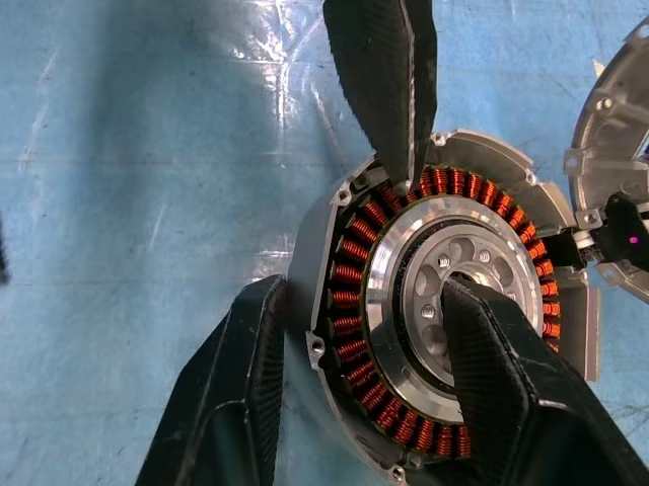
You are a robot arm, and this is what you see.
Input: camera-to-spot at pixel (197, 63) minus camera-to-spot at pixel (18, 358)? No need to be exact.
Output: It's 4 centimeters farther away.
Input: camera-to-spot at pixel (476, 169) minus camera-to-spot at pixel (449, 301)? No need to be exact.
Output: It's 3 centimeters farther away.
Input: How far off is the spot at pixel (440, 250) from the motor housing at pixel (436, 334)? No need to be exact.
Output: That's roughly 2 centimeters.
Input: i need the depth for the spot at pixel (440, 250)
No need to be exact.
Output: Looks like 10 centimeters.
